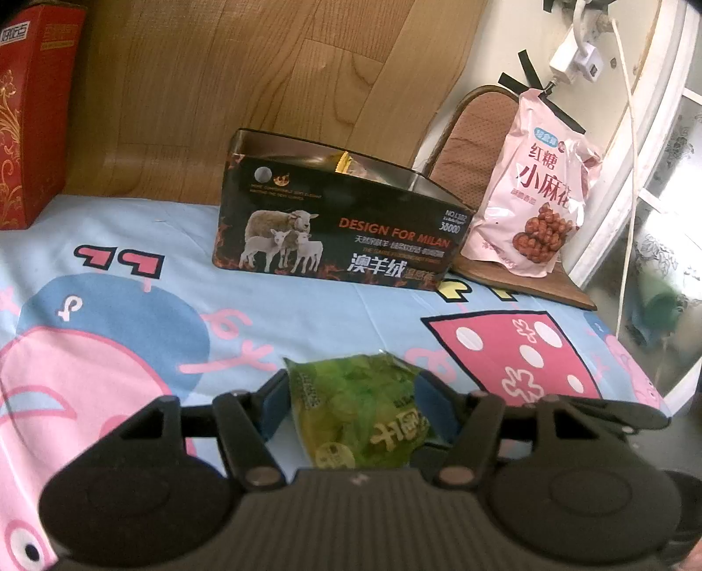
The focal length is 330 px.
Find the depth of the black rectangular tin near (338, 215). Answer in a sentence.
The depth is 22.1 cm.
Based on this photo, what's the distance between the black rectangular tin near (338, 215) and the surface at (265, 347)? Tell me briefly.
approx 10.3 cm
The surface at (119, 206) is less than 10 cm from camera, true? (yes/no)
no
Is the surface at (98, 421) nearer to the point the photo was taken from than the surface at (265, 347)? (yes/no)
yes
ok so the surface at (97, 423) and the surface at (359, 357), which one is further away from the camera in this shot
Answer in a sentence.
The surface at (359, 357) is more distant.
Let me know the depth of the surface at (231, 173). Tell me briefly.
18.2 cm from the camera.
